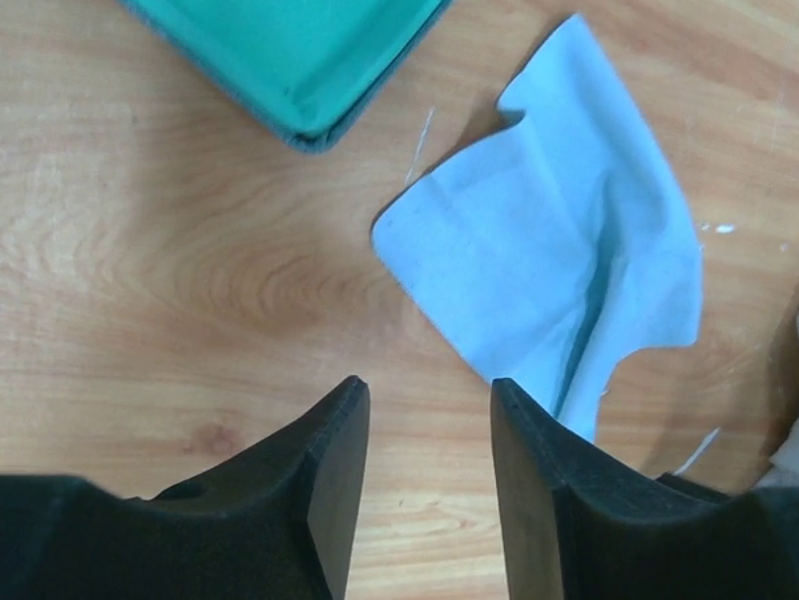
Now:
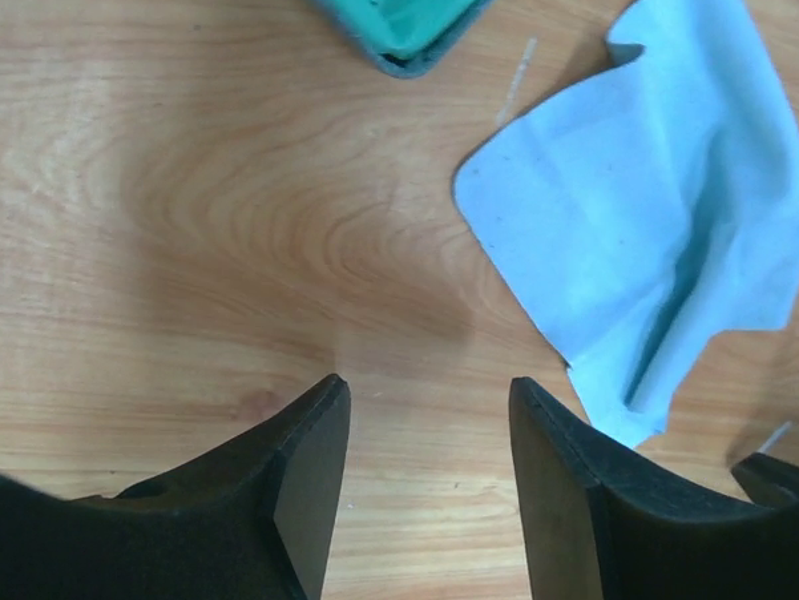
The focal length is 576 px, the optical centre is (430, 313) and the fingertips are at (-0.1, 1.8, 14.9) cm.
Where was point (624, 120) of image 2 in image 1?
[518, 172]
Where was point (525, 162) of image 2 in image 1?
[435, 212]
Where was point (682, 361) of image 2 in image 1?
[599, 378]
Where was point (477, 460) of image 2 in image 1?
[418, 479]
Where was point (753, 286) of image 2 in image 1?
[655, 309]
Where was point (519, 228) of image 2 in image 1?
[436, 269]
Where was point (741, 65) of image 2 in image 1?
[617, 121]
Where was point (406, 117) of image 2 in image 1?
[324, 182]
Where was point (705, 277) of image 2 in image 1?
[608, 303]
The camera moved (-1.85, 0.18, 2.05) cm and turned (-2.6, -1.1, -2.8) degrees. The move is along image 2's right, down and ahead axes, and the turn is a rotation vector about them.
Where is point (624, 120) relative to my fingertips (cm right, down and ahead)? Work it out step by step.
Match in image 1: (518, 172)
Lens distortion: small
Corrected for the turn = (518, 172) rotated by (2.6, 1.1, 2.8) degrees = (538, 148)
Disparity in x = 538 - 624 = -86 px
Pixels from centre = 538 - 430 = 108 px
Depth = (focal length * move right - pixels from centre * move ahead) / disparity = (576 * (-1.85) - 108 * 2.05) / (-86) = (-1065.6 - 221.4) / (-86) = -1287 / (-86) = 15.0 cm
Right of the camera = (x - centre x) * depth / focal length = (624 - 430) * 15.0 / 576 = 5.1 cm
Down from the camera = (y - centre y) * depth / focal length = (120 - 313) * 15.0 / 576 = -5.0 cm
From the fingertips = (right, down, depth) - fingertips = (5.1, -5.0, 15.0) - (-0.1, 1.8, 14.9) = (5.2, -6.8, 0.1) cm
Would the fingertips close on that exact spot? no
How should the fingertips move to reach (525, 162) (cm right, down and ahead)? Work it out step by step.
Match in image 1: (435, 212)
Lens distortion: small
Corrected for the turn = (435, 212) rotated by (2.6, 1.1, 2.8) degrees = (452, 185)
Disparity in x = 452 - 525 = -73 px
Pixels from centre = 452 - 430 = 22 px
Depth = (focal length * move right - pixels from centre * move ahead) / disparity = (576 * (-1.85) - 22 * 2.05) / (-73) = (-1065.6 - 45.1) / (-73) = -1110.7 / (-73) = 15.2 cm
Right of the camera = (x - centre x) * depth / focal length = (525 - 430) * 15.2 / 576 = 2.5 cm
Down from the camera = (y - centre y) * depth / focal length = (162 - 313) * 15.2 / 576 = -4.0 cm
From the fingertips = (right, down, depth) - fingertips = (2.5, -4.0, 15.2) - (-0.1, 1.8, 14.9) = (2.6, -5.8, 0.3) cm
Would the fingertips close on that exact spot? no
